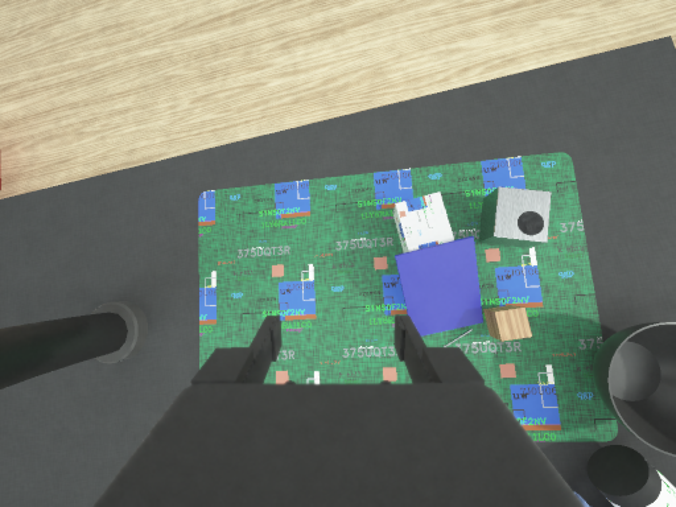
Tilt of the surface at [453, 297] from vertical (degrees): 63
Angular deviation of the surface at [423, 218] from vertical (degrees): 90
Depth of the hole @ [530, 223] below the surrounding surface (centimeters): 3.7
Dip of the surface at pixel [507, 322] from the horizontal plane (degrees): 0
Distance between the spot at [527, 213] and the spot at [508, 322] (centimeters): 13.5
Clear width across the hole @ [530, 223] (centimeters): 3.0
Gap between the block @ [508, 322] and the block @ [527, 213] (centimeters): 7.8
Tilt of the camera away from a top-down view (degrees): 9
